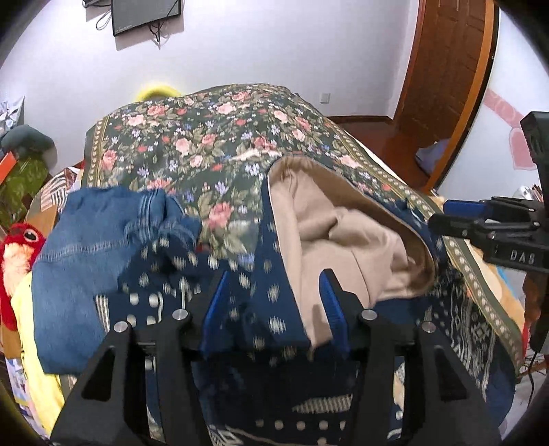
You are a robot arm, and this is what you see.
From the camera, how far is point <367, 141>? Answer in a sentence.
It's about 1.551 meters away.
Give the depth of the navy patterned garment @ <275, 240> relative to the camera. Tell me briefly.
Maybe 0.178 meters.
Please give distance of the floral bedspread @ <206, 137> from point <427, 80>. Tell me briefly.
Best guess: 1.960 meters.
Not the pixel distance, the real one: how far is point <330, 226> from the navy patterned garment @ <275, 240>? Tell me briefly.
Just about 0.086 meters.
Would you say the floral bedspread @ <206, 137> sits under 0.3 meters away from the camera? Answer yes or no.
No.
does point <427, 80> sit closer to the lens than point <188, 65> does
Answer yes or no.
No.
